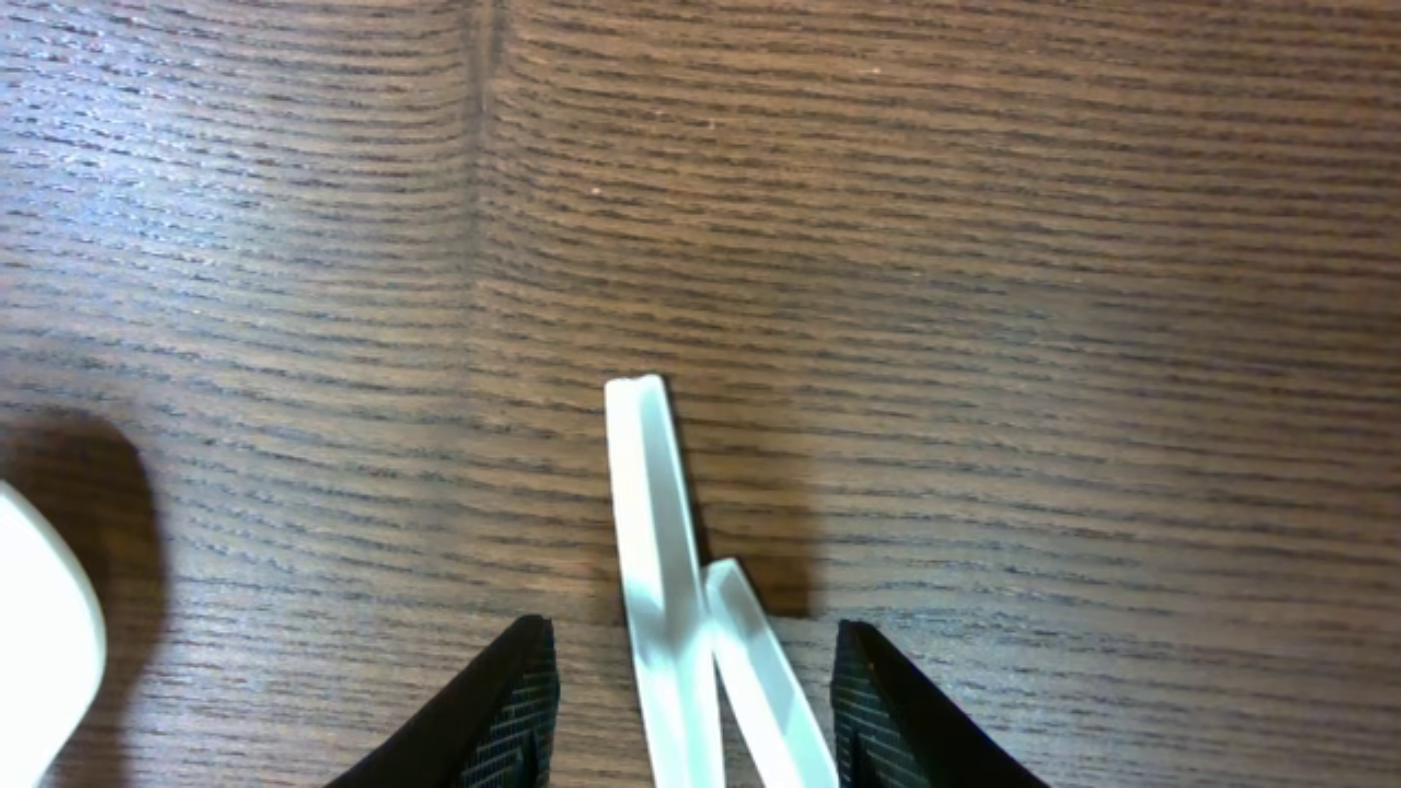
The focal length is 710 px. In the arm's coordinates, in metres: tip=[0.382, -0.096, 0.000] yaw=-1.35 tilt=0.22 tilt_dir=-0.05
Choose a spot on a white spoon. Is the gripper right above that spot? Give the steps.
White spoon: at (51, 613)
Going straight down, the gripper lands at: (689, 622)
Error right in the picture ≈ -0.086 m
Error up in the picture ≈ 0.004 m
Picture right, in the arm's axes = (cos(yaw), sin(yaw)) = (cos(-1.35), sin(-1.35)) = (0.219, -0.976)
Picture up, in the arm's axes = (-sin(yaw), cos(yaw)) = (0.976, 0.219)
Move = error right × picture right + error up × picture up = -0.086 × (0.219, -0.976) + 0.004 × (0.976, 0.219) = (-0.015, 0.085) m
Target = tip + move = (0.382, -0.096) + (-0.015, 0.085) = (0.367, -0.011) m
Length of the move = √((-0.015)² + 0.085²) = 0.086 m
Lined up (within 0.02 m)? 0.086 ≥ 0.02, so no
